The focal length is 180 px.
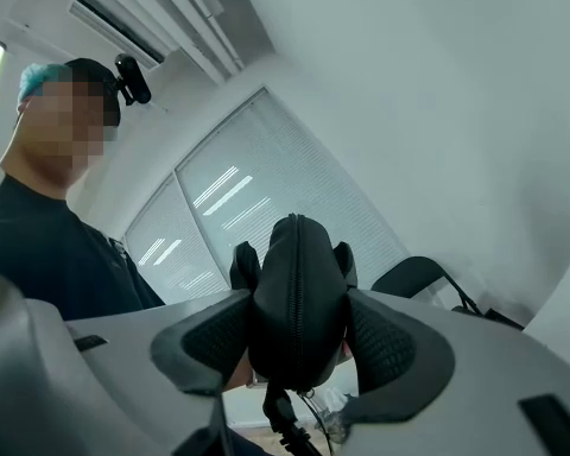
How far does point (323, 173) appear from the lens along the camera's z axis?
1.094m

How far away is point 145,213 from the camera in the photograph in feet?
5.533

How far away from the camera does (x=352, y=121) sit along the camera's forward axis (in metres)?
0.994

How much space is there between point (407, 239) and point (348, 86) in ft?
3.052

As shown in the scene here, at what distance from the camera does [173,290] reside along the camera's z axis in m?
1.535

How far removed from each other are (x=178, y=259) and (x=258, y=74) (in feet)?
5.881

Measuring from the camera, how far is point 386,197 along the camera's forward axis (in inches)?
37.60

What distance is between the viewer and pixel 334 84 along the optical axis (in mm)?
842

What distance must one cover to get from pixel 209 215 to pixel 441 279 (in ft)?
5.387

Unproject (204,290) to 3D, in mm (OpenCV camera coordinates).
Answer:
(-651, 515, 1403)

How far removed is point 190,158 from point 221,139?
372 millimetres

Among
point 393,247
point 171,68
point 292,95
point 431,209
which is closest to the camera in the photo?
point 431,209

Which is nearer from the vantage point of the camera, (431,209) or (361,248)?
(431,209)

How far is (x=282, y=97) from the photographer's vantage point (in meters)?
1.173

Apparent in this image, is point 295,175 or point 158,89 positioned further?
point 158,89

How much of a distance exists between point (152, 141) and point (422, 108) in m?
2.385

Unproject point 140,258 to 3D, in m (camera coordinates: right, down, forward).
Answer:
(-1.578, 0.371, 1.718)

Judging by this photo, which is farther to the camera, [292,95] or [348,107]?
[292,95]

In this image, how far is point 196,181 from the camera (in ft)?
4.743

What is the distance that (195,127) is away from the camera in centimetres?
144.8

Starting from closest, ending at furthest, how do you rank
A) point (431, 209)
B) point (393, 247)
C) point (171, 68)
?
point (431, 209), point (393, 247), point (171, 68)

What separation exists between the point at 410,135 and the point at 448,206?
37.7 cm

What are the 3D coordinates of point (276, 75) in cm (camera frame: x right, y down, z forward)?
(-10.0, -127.0, 119.0)
